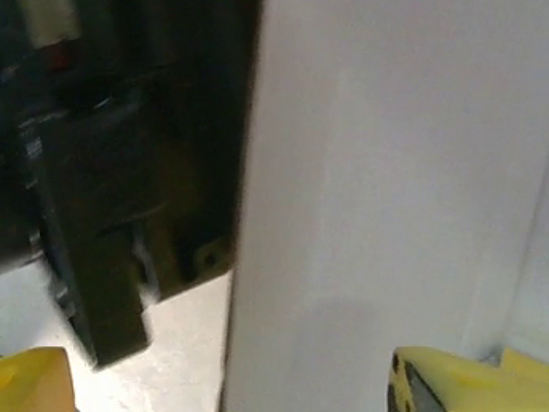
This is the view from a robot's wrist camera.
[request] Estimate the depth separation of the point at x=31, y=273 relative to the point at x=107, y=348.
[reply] It's 27cm deeper.
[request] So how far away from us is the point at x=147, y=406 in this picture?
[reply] Its depth is about 36cm.
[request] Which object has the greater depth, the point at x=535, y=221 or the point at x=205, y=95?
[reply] The point at x=535, y=221, I'd say.
